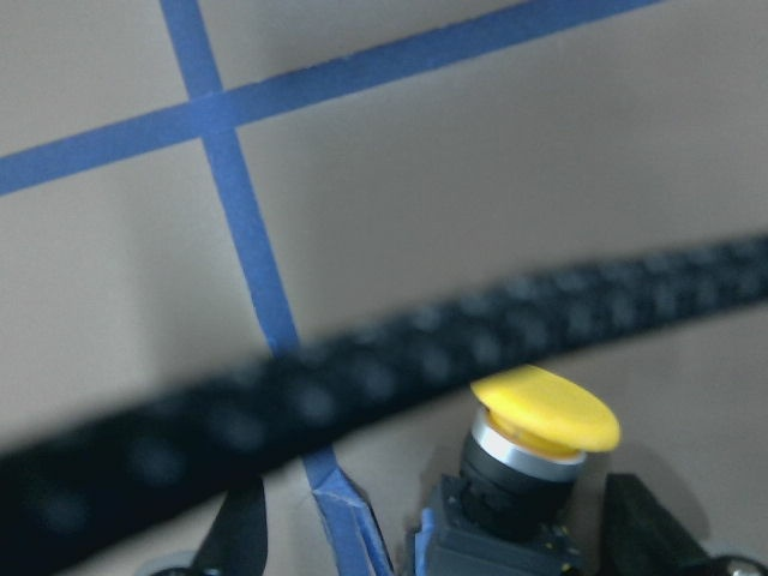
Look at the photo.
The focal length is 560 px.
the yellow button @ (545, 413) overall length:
1.4 inches
